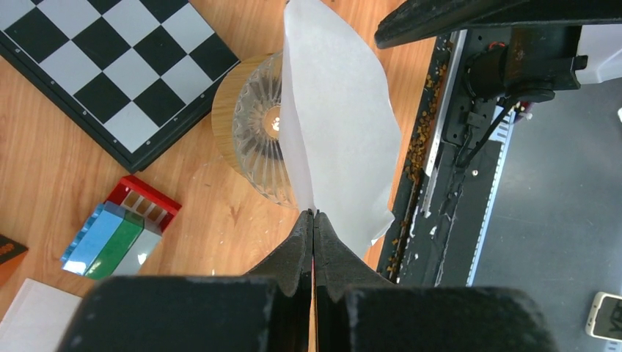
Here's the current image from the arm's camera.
Operator: how far ahead along the gripper direction is the chessboard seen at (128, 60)
Give it in cm. No need to be exact.
Robot: About 20 cm along the axis.
Operator: The chessboard — left of the gripper or not?
Robot: yep
